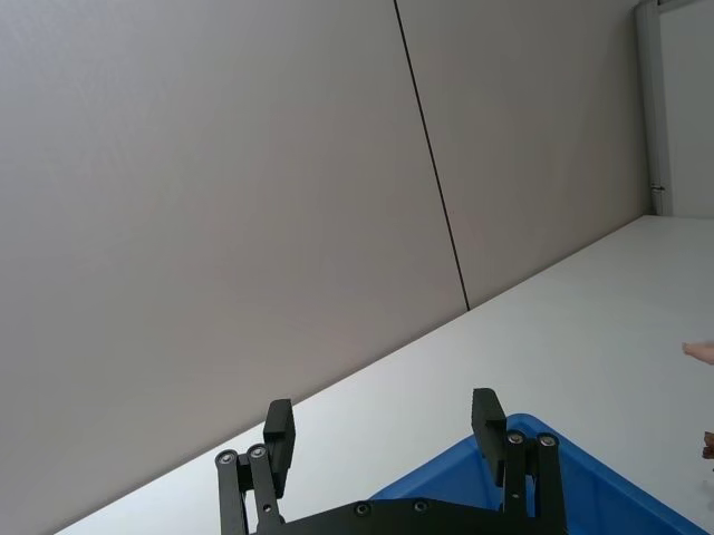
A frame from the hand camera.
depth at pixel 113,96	42.6 cm
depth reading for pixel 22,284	41.5 cm
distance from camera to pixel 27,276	41.6 cm
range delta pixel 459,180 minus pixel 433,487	32.3 cm
